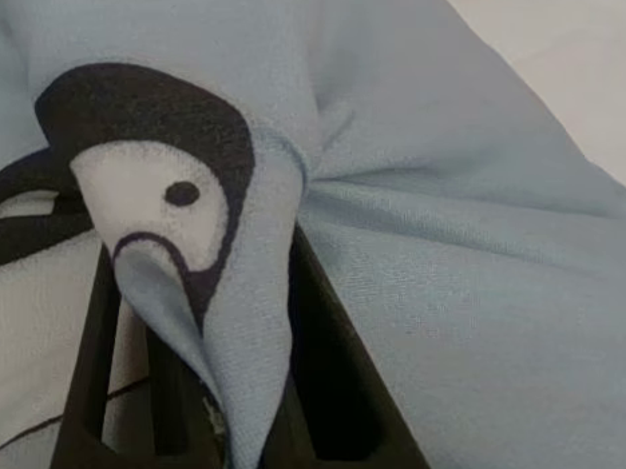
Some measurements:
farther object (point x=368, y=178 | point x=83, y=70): Point x=368, y=178
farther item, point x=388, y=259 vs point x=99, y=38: Point x=388, y=259
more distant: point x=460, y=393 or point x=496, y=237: Point x=496, y=237
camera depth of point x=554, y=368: 0.14 metres
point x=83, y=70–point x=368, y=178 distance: 0.06 metres
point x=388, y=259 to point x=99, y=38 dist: 0.06 metres
